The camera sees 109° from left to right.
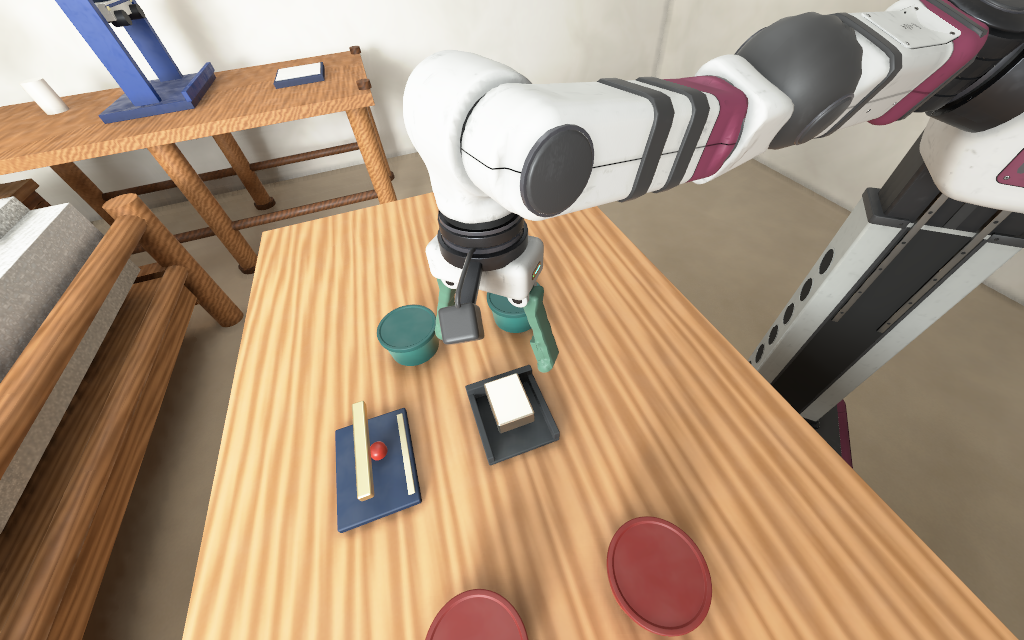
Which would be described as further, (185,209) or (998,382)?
(185,209)

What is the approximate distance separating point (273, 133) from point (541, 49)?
80.14 inches

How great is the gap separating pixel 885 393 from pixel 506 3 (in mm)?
3031

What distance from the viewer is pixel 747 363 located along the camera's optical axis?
61.6 centimetres

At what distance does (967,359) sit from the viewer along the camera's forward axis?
141.7 cm

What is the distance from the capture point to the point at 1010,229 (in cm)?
57.8

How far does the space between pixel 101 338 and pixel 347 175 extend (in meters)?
1.982

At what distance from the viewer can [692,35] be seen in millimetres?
2729

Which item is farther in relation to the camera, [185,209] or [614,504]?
[185,209]

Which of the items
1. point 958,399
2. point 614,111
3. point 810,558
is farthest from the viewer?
point 958,399

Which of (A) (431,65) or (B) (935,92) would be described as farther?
(B) (935,92)

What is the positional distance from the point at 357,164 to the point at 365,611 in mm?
3109

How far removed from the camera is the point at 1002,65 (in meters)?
0.362

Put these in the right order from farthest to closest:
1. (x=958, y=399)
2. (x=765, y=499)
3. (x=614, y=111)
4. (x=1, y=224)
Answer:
(x=958, y=399)
(x=1, y=224)
(x=765, y=499)
(x=614, y=111)

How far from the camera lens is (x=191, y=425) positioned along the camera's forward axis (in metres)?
1.452

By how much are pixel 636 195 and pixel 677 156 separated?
0.113ft

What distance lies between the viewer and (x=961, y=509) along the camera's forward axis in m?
1.091

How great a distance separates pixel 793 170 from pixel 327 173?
3235 millimetres

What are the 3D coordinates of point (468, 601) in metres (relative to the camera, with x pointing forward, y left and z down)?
(0.382, 0.045, 0.291)

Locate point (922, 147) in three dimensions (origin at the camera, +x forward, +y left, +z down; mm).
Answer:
(514, -572, -240)

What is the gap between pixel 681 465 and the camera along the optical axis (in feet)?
1.686

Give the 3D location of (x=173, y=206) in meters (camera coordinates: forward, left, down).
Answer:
(2.654, 2.434, -0.816)

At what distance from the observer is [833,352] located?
0.857 meters
